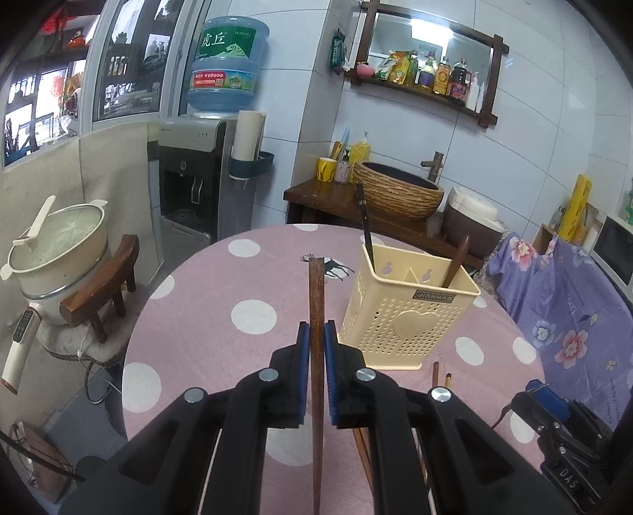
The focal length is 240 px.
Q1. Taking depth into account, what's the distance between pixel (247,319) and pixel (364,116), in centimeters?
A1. ~114.5 cm

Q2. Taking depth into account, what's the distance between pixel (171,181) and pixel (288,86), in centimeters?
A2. ~58.3 cm

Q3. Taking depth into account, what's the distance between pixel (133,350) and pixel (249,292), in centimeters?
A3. ~21.3 cm

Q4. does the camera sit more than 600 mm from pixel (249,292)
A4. nope

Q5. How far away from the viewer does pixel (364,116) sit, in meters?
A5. ~1.046 m

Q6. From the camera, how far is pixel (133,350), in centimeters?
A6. ~24.7 cm

